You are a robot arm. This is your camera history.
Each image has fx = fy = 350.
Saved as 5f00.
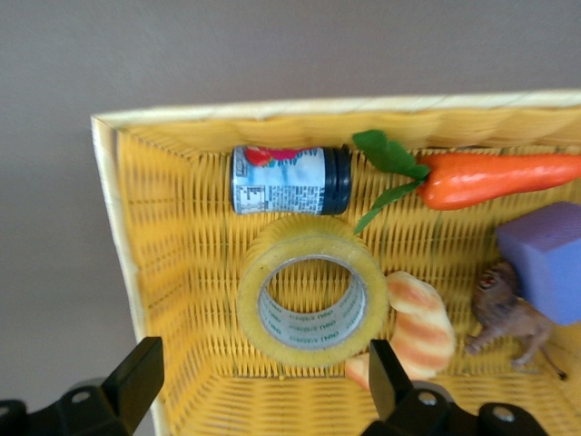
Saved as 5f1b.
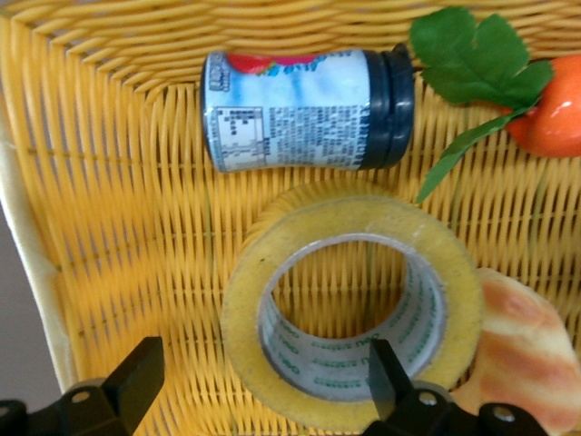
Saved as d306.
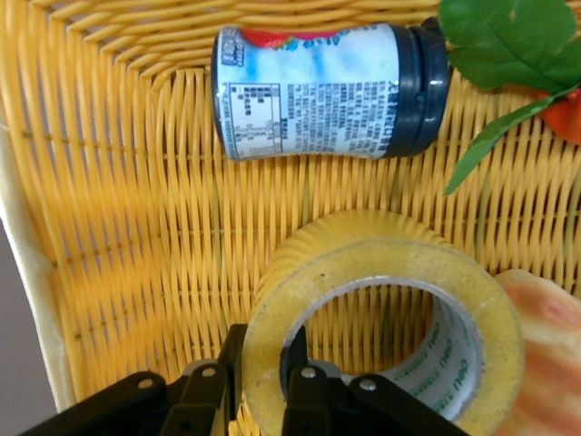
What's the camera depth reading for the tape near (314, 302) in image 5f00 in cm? 31.6 centimeters
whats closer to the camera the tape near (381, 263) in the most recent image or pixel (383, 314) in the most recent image The tape near (381, 263) in the most recent image
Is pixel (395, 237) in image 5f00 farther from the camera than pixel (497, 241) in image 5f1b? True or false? True
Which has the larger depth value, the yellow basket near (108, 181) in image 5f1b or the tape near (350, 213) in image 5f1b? The yellow basket
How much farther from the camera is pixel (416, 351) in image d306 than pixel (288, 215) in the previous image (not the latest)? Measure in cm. 4.7 centimeters
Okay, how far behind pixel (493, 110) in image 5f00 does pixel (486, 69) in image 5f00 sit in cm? 5.2 centimeters
